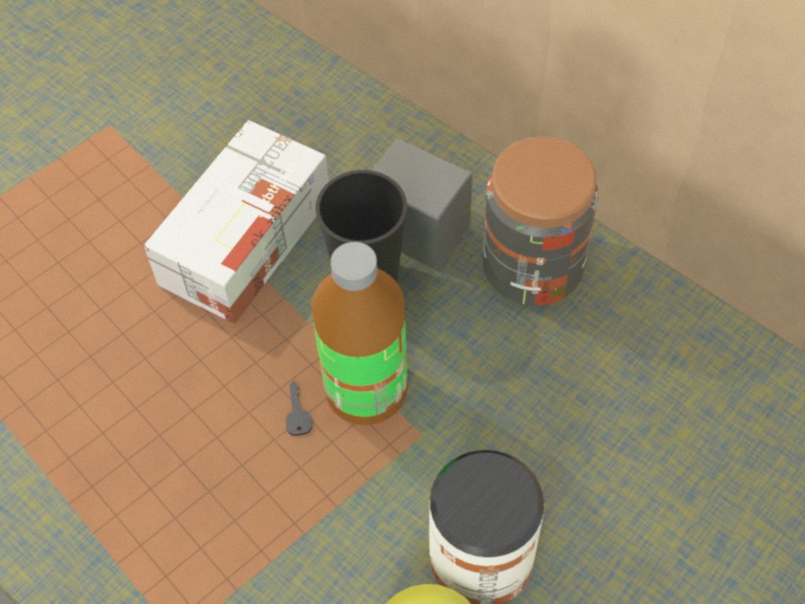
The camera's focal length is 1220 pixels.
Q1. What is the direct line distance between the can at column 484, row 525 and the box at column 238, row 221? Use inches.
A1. 13.2 inches

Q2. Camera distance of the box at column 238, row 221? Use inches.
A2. 38.0 inches

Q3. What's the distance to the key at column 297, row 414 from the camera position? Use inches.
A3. 36.9 inches

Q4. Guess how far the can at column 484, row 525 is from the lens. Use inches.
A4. 30.5 inches

